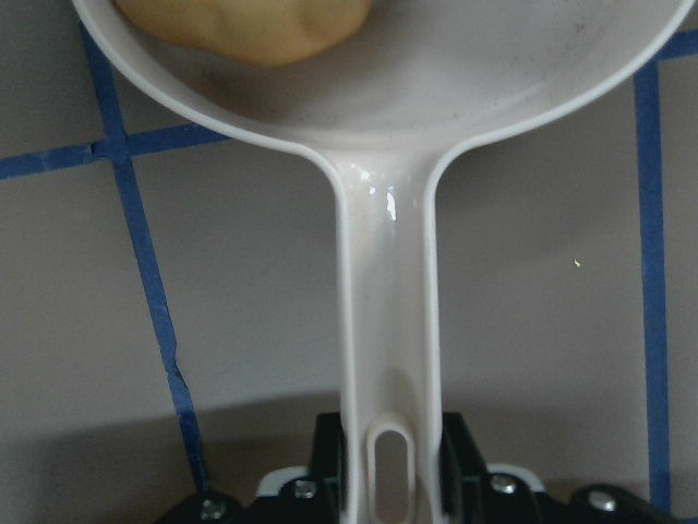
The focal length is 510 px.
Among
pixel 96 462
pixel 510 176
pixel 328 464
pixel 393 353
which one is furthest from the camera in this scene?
pixel 96 462

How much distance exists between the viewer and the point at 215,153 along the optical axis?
235 mm

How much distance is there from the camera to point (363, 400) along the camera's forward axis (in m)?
0.16

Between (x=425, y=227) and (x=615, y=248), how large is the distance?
0.12m

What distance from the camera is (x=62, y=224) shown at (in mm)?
250

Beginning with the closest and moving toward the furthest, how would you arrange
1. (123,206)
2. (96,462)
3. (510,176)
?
(510,176) → (123,206) → (96,462)

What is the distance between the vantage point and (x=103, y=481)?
0.28m

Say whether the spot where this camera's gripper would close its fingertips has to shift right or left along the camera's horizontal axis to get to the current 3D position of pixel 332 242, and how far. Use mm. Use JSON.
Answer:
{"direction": "left", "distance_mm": 21}

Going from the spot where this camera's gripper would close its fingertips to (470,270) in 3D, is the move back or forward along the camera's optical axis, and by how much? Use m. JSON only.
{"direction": "forward", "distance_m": 0.074}

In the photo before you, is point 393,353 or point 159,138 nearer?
point 393,353

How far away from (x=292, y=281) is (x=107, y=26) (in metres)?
0.13

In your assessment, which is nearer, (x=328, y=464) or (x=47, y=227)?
(x=328, y=464)

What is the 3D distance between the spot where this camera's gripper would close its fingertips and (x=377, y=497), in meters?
0.02

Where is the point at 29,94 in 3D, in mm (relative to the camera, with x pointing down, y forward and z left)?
(-80, 238, 151)

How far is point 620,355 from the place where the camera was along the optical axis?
236mm

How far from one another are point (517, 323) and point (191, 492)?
19.7cm

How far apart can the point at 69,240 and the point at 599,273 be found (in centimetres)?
25.4

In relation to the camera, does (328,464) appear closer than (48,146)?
Yes

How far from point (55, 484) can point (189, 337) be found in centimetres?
12.6

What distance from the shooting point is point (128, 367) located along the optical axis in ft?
0.87

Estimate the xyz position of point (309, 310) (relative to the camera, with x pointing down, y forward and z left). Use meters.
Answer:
(0.023, 0.247, 0.020)

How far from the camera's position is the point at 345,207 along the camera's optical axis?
0.525 ft

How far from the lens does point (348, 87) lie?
0.642ft

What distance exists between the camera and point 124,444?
0.904ft

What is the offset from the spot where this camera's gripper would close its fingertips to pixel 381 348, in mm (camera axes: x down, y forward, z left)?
(-31, 1, 2)

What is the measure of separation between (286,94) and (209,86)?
2.9 cm

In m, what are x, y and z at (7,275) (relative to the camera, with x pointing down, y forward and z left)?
(0.006, 0.260, 0.177)
